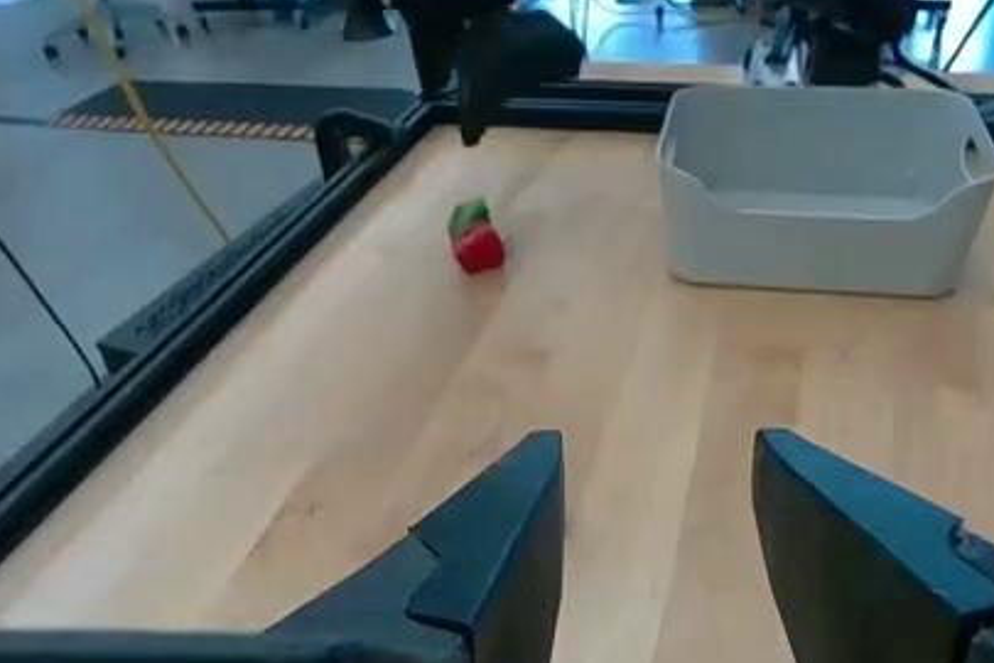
Give me the width of the light grey rectangular basket, please. Answer in centimeters. Leave out the unit.
18.2
